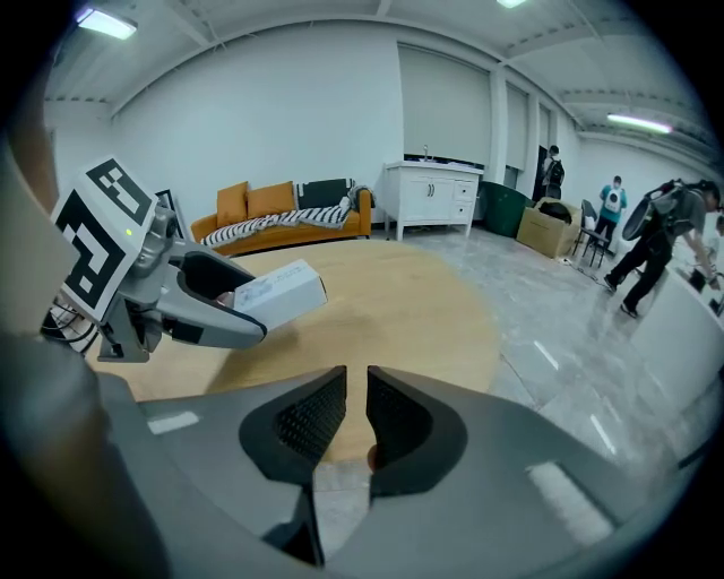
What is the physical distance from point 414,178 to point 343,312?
66.19 inches

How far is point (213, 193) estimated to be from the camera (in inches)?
59.84

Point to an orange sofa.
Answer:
[289,209]

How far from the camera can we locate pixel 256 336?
137 millimetres

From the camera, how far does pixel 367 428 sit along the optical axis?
125 millimetres

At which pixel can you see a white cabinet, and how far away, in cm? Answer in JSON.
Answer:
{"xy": [436, 193], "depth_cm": 155.2}

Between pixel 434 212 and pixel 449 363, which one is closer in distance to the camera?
pixel 449 363

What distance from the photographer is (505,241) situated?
1.711 m

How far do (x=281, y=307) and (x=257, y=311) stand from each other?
23mm

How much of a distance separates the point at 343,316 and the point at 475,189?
2.169 m

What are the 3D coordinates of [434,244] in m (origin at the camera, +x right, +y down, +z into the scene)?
(0.765, -0.403, 1.638)

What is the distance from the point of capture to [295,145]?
146.9cm

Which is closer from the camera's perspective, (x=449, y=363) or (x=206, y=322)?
(x=206, y=322)

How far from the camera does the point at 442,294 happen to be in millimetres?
274

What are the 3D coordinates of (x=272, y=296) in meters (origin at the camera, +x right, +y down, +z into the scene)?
(-0.081, 0.011, 0.150)

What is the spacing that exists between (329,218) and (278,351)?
132.1 centimetres

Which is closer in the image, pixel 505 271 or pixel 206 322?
pixel 206 322

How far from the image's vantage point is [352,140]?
1538mm

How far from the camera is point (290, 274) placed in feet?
0.581
